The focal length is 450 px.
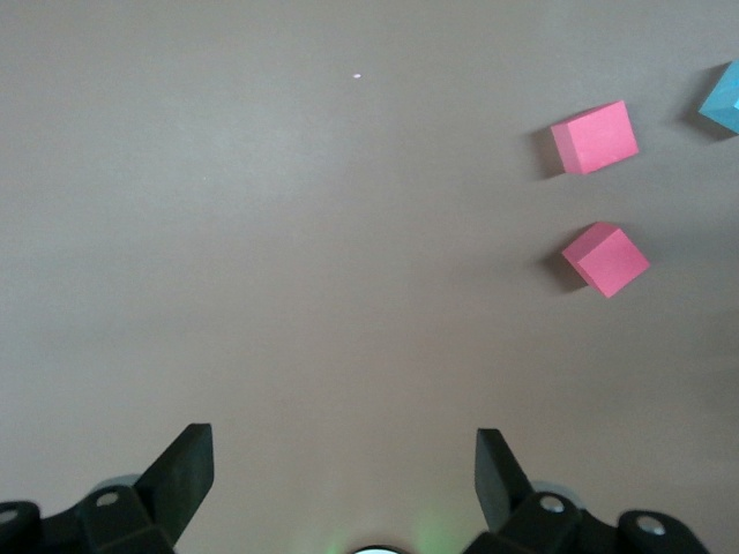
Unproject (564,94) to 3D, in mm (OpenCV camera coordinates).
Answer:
(225, -222, 525)

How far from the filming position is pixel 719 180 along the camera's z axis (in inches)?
21.17

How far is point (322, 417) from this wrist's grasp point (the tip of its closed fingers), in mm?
515

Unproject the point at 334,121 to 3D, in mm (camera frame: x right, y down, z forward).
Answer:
(-48, -197, 550)

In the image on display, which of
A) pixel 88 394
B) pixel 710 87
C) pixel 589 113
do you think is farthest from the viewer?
pixel 88 394

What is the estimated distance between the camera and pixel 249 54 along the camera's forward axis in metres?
0.537

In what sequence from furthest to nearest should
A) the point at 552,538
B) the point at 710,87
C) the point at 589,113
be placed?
the point at 710,87 > the point at 589,113 > the point at 552,538

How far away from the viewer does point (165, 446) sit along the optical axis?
0.689 m

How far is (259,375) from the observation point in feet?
2.122

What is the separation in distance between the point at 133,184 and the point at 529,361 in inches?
22.97

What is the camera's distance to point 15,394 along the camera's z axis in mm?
684

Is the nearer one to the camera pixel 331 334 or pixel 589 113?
pixel 589 113

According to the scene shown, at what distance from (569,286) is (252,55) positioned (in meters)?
0.493

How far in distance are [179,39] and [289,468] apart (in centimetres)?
60.7

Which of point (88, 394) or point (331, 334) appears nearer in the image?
point (331, 334)

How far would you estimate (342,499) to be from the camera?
69.2 centimetres

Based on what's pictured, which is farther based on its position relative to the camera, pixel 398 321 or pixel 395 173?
pixel 398 321

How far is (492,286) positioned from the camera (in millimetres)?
591

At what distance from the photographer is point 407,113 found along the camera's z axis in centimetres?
54.2

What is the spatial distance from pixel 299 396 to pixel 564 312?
0.387 m

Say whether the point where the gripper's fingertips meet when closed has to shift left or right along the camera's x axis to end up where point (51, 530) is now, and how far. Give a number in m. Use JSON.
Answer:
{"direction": "left", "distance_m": 0.062}

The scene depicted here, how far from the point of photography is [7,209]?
23.94 inches

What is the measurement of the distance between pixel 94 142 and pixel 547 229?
1.954 ft

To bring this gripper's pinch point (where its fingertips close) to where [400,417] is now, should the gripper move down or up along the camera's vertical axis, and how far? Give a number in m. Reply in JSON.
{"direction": "down", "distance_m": 0.134}

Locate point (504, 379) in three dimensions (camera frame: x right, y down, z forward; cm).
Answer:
(18.3, 13.6, 62.3)

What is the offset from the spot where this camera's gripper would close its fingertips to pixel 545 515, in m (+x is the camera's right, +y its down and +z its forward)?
(0.049, -0.009, -0.064)

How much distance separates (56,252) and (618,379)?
80.0 centimetres
